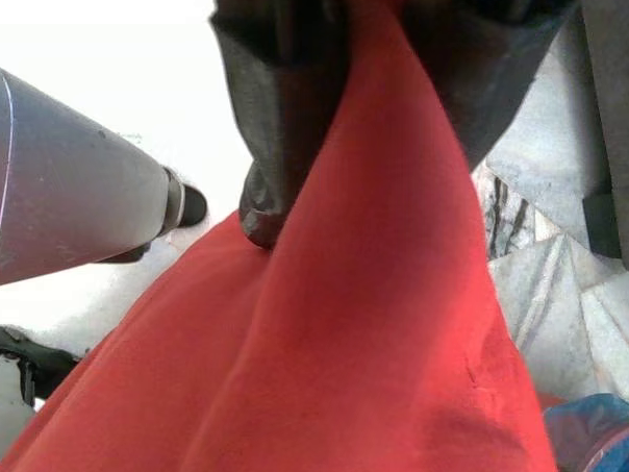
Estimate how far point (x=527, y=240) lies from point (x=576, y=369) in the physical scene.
31.3 cm.
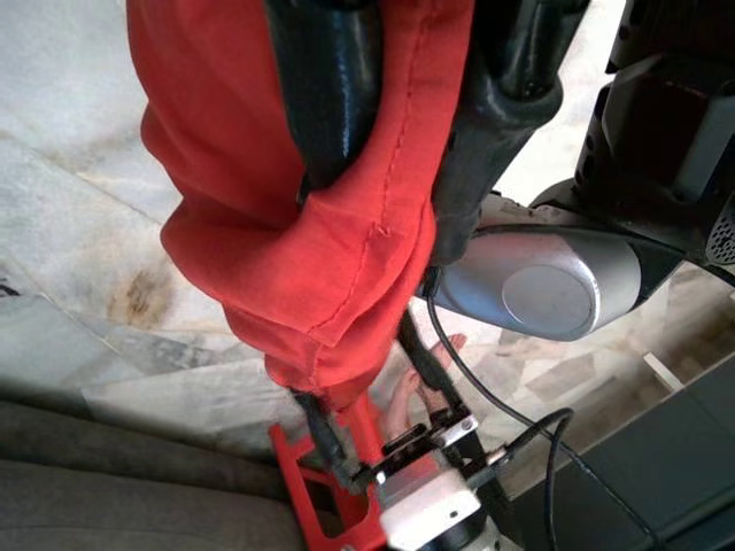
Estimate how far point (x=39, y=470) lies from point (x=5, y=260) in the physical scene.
39.5 cm.
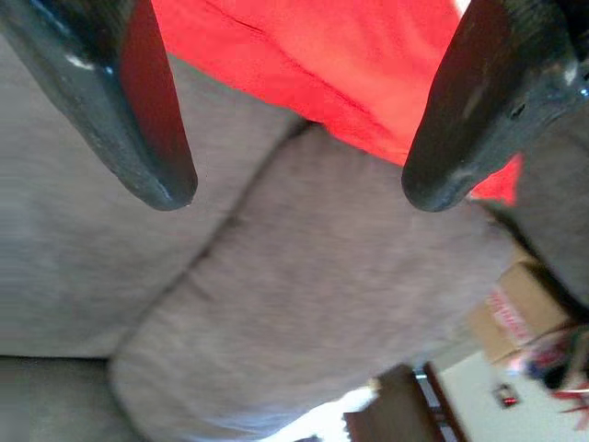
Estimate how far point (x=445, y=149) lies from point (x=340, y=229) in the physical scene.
23.8 cm.
